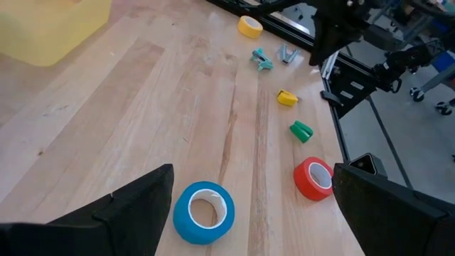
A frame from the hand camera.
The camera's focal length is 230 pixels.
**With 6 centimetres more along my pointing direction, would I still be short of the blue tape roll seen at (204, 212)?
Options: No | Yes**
Yes

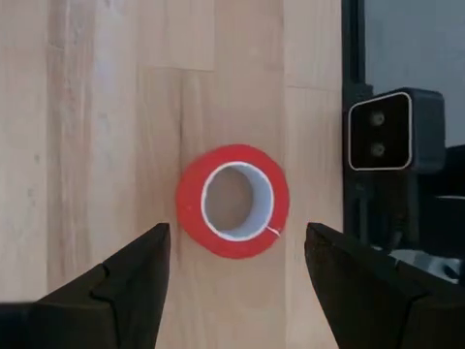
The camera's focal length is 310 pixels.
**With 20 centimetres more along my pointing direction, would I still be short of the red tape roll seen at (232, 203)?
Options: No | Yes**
No

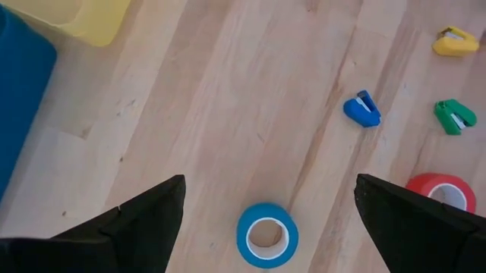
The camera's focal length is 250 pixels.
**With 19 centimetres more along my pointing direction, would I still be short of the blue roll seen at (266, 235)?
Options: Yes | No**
No

